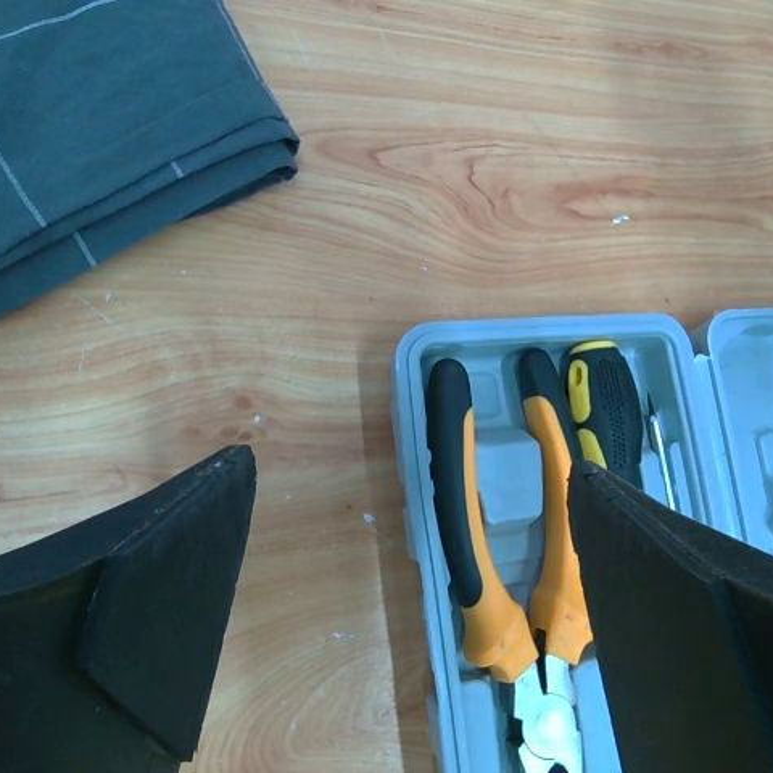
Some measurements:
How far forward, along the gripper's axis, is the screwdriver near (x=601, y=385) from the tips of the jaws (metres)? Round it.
0.07

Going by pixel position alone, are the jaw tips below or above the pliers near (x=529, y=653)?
above

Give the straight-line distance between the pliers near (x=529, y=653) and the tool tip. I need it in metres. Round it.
0.09

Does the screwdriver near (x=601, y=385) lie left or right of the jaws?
right

